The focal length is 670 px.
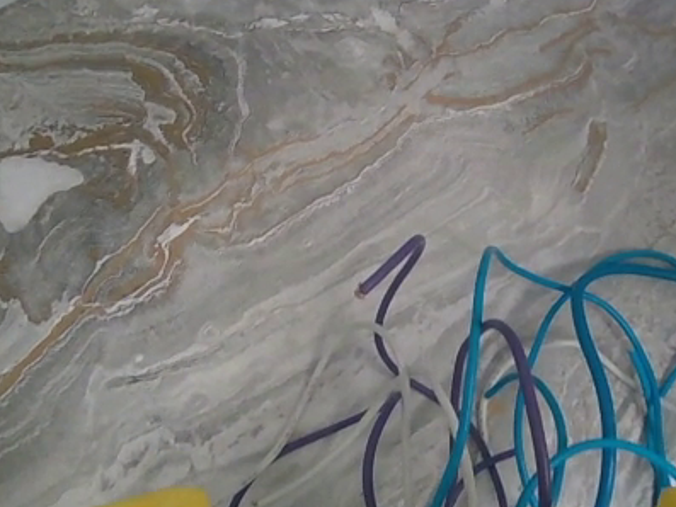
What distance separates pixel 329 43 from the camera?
19.1 cm

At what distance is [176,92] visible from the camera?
0.604 feet

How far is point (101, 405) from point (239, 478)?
3.6 cm

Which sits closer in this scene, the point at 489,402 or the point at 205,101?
the point at 489,402

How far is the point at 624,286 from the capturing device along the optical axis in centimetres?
17.3

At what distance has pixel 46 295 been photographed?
0.545 feet

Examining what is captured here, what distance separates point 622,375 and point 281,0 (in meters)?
0.14

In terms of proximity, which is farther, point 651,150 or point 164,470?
point 651,150

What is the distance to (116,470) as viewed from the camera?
155mm

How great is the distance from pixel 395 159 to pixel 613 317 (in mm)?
72

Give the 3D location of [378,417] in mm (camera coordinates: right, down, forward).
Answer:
(10, 40, 160)

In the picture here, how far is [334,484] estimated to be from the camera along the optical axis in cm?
15.5

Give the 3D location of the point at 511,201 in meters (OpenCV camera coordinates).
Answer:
(0.047, -0.014, 0.179)

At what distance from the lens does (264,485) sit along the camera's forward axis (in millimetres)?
155

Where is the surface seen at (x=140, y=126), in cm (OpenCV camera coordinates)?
(-5.0, -3.3, 18.1)

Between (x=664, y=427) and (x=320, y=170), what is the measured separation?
112mm

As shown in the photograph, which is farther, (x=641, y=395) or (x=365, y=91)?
(x=365, y=91)

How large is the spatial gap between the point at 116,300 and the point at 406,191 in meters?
0.08

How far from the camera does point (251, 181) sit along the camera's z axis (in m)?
0.18

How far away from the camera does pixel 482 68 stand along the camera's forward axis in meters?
0.19

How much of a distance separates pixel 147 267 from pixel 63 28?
0.234 feet
